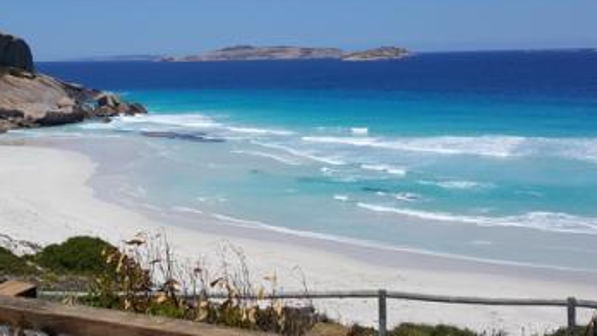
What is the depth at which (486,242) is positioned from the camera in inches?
968

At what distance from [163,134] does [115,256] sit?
5227 cm

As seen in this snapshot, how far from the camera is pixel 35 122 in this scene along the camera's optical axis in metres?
60.7

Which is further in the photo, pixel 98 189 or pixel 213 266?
pixel 98 189

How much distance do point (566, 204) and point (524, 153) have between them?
14734 millimetres

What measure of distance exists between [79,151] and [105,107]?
29375mm

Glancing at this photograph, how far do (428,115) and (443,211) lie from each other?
44170mm

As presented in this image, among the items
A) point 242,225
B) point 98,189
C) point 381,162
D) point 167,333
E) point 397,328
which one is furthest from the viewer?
point 381,162

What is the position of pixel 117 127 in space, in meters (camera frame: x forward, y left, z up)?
(62.14, 13.08, 2.91)

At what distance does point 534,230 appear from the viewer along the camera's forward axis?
26.2 meters

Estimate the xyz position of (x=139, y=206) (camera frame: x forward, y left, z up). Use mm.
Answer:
(29242, 5378, -1316)

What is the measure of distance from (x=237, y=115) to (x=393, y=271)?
186 ft

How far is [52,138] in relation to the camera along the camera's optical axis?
172 ft

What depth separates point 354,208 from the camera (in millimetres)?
29348

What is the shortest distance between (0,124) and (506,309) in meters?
45.9

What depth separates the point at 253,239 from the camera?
24.2 metres

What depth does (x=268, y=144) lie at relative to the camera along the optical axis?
164 ft

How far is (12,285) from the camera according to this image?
3.29 metres

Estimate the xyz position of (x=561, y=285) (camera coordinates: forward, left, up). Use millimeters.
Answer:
(20224, -5811, -2608)

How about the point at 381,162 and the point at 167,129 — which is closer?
the point at 381,162

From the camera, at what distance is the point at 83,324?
2.85 m

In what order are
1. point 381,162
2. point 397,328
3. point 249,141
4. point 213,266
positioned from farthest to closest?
point 249,141 → point 381,162 → point 213,266 → point 397,328

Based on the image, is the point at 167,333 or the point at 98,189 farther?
the point at 98,189
